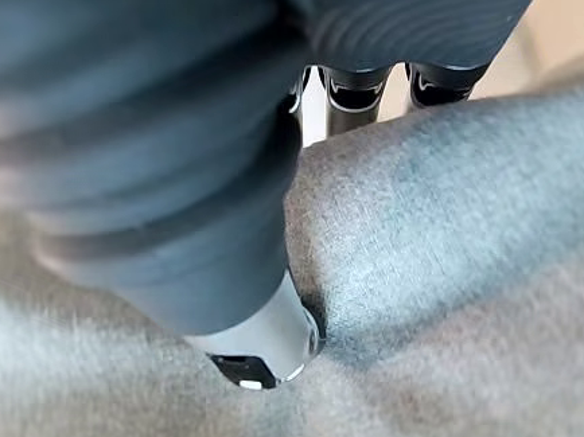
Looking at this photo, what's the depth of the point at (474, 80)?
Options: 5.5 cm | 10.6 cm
10.6 cm

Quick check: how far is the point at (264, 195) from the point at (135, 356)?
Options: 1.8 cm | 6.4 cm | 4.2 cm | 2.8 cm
6.4 cm

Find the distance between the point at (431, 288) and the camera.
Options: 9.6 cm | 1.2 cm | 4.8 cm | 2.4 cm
9.6 cm

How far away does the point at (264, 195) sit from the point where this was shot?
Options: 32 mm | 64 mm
64 mm

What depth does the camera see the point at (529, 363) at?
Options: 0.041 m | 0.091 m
0.091 m

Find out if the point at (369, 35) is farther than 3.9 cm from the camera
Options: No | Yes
Yes

